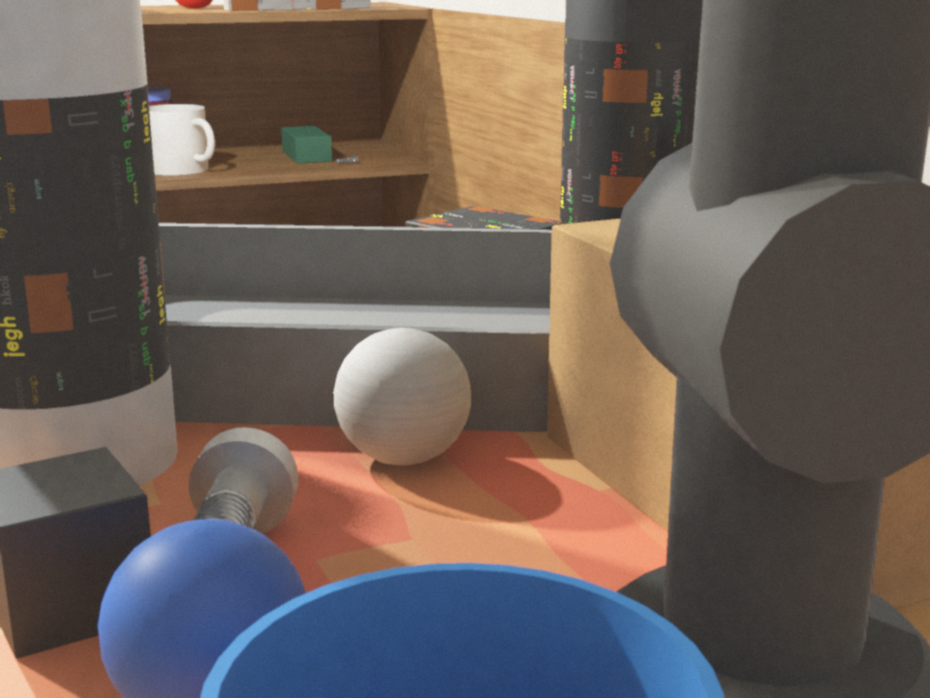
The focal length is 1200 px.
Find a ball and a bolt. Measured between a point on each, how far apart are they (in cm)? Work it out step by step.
Ball: at (402, 396), depth ≈ 46.9 cm
Bolt: at (244, 479), depth ≈ 42.1 cm
Difference in the image plane ≈ 6.0 cm
Depth difference = 46.9 - 42.1 = 4.8 cm
Straight-line distance = √(difference in the image plane² + depth difference²) = √(6.0² + 4.8²) = 7.7 cm
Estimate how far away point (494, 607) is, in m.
0.255
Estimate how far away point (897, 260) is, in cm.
24.8
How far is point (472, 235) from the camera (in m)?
0.712
